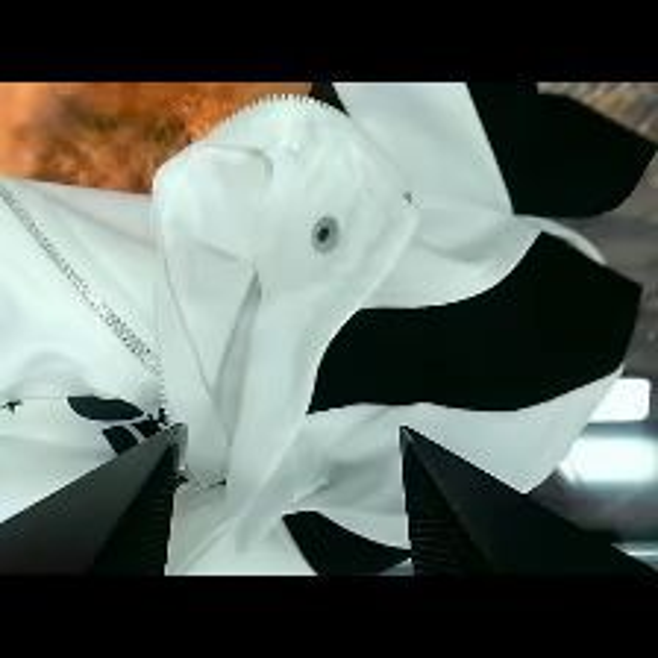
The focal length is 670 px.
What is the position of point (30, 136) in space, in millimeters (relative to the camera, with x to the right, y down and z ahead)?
(-99, -88, 262)

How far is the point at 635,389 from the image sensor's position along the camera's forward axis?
0.283m

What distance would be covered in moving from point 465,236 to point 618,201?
0.055 meters

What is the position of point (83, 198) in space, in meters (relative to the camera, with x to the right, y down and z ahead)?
(-0.078, -0.065, 0.261)

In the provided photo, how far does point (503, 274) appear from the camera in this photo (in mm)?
262

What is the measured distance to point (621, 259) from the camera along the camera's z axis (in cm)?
25.9

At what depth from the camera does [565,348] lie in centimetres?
27.2

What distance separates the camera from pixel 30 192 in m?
0.256

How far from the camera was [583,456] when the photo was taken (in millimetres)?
302

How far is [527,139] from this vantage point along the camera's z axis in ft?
0.791

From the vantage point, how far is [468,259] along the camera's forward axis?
0.261 m

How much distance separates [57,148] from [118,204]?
0.108 ft

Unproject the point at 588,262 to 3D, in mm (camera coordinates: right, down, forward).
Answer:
(117, -39, 260)

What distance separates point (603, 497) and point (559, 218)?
0.137m

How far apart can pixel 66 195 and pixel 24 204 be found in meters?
0.016

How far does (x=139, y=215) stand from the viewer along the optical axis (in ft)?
0.854

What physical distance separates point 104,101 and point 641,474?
0.276 metres

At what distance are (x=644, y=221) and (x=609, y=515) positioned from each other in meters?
0.141
